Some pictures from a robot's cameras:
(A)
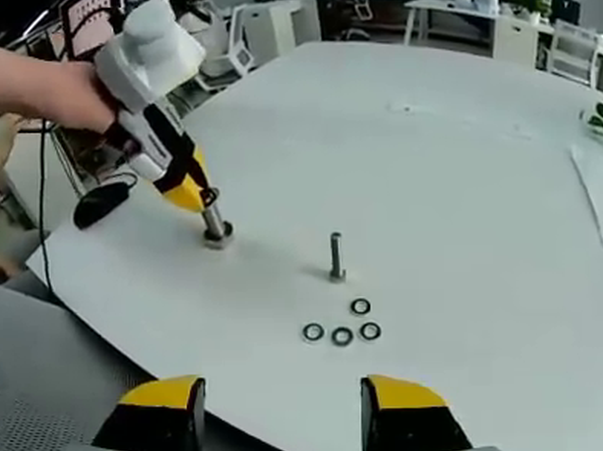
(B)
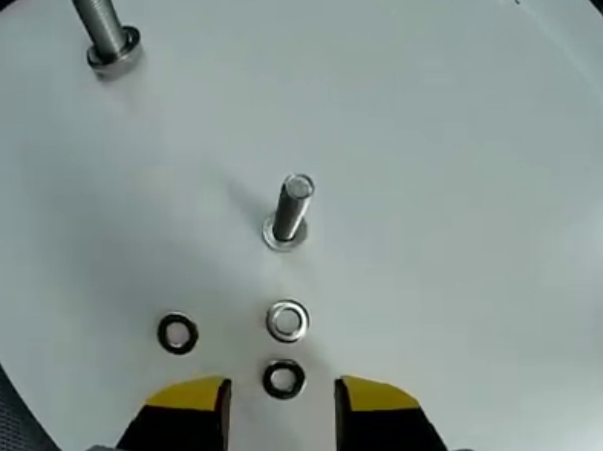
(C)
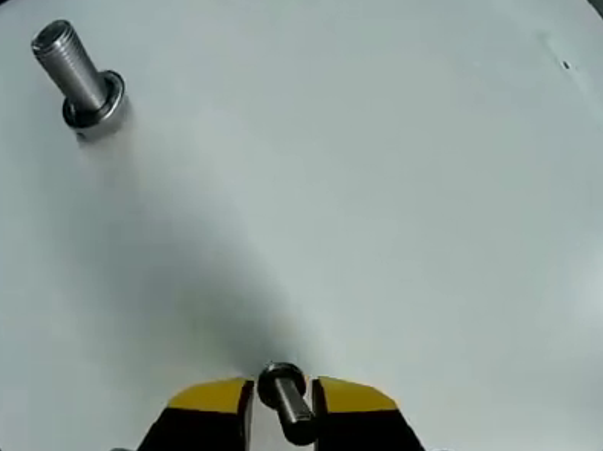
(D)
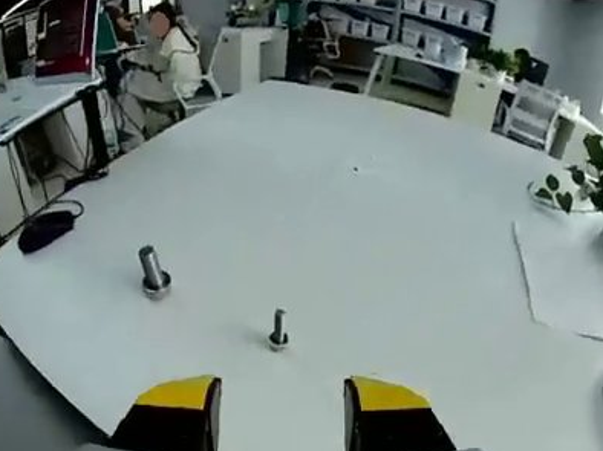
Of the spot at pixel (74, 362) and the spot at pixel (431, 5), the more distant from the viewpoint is the spot at pixel (431, 5).
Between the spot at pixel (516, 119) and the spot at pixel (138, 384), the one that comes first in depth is the spot at pixel (138, 384).
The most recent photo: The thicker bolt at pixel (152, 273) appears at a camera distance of 338 millimeters.
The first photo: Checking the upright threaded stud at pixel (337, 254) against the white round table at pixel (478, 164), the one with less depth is the upright threaded stud.
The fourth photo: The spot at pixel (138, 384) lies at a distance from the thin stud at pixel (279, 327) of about 160 millimeters.
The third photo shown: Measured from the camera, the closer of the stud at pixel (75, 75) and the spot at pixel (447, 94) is the stud at pixel (75, 75).
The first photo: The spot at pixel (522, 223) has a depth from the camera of 338 millimeters.
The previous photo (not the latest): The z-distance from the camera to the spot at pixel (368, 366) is 148 millimeters.
